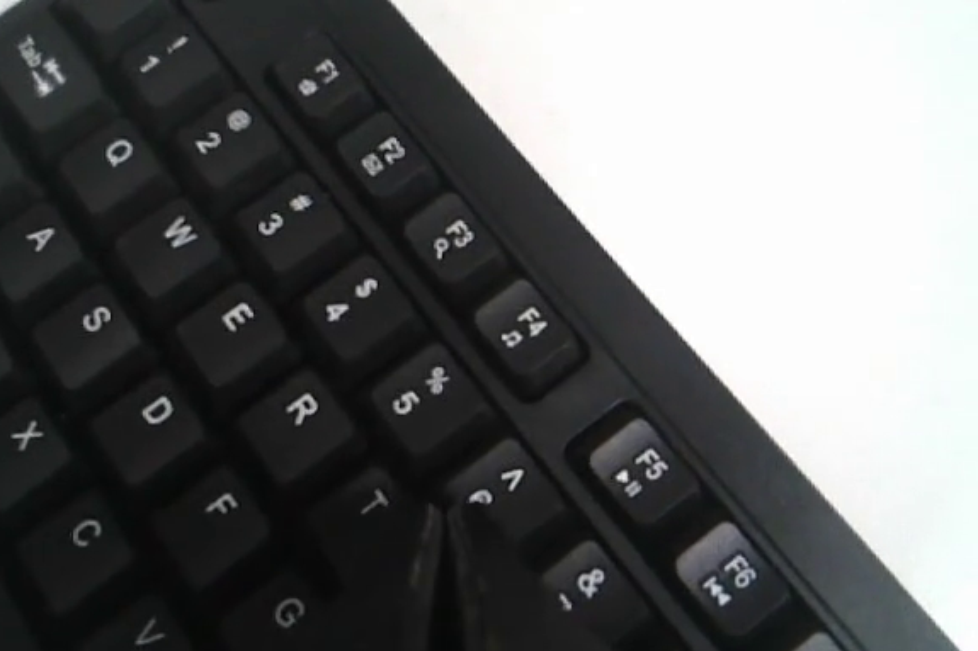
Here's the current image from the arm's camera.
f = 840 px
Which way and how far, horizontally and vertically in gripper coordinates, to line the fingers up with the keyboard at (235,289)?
3.4 centimeters left / 3.8 centimeters up
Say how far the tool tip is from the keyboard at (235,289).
6.1 centimeters
